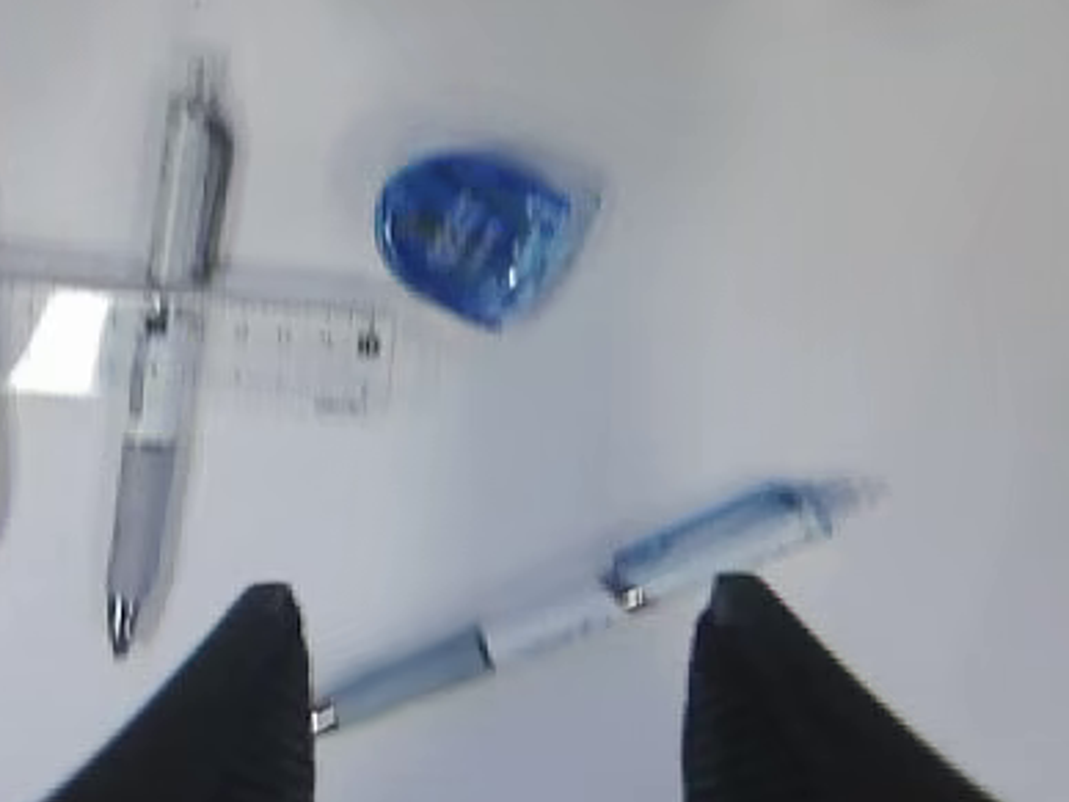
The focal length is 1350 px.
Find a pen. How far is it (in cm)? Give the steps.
Location: (199, 139)
Edges: (127, 650), (209, 69)
Apparent span = sqrt((209 - 127)**2 + (650 - 69)**2) = 587 px
Actual span ~ 14.0 cm
Depth = focal length * actual span / apparent span = 1350 * 14.0 / 587 = 32.2 cm
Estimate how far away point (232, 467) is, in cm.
32.5
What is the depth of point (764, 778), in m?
0.093
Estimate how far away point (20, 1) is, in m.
0.321
